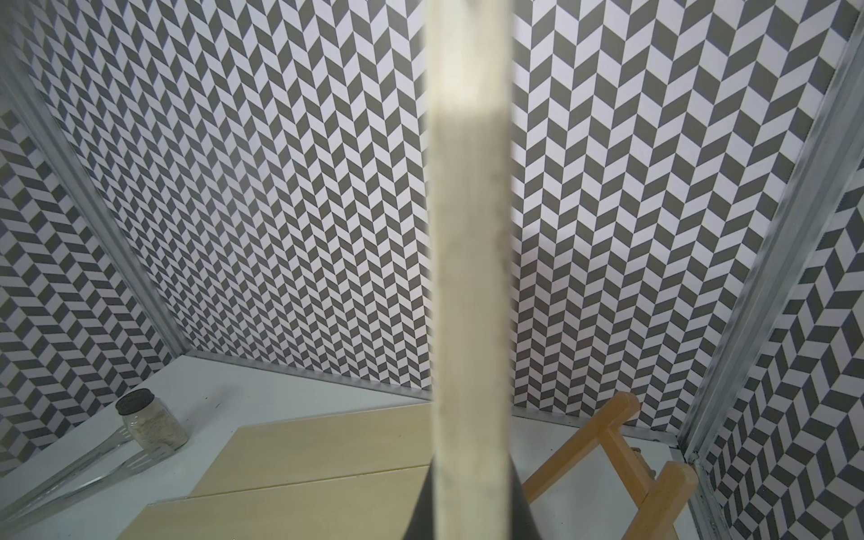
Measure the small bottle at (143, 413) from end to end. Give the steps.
True span ≈ 11.1 cm
Edges: (128, 393), (168, 446)
Span in the image = √((168 - 128)² + (446 - 393)²) = 66 px
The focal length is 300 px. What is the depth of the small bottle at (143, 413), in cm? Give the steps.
Distance = focal length × true span / span in the image = 300 × 11.1 / 66 = 50.5 cm
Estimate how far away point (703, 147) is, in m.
0.338
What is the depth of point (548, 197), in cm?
40.2
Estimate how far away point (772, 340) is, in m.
0.377
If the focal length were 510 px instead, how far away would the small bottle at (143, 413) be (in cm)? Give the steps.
Distance = focal length × true span / span in the image = 510 × 11.1 / 66 = 85.8 cm
